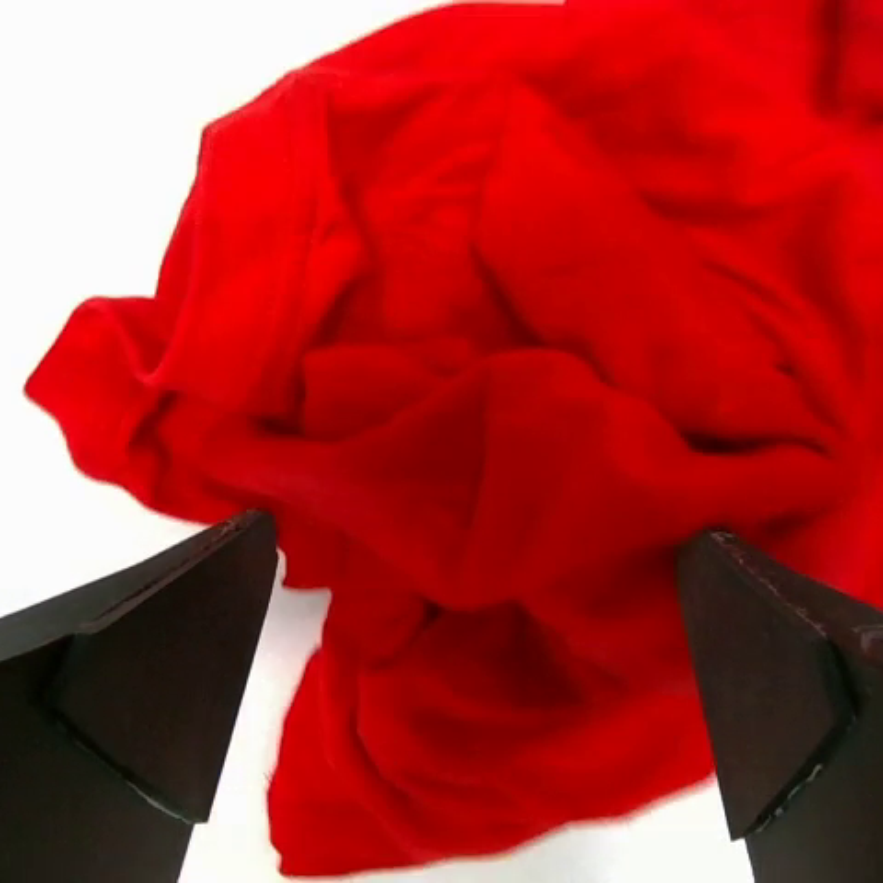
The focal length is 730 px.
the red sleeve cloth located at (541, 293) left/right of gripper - right
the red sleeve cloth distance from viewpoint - 18.4 centimetres
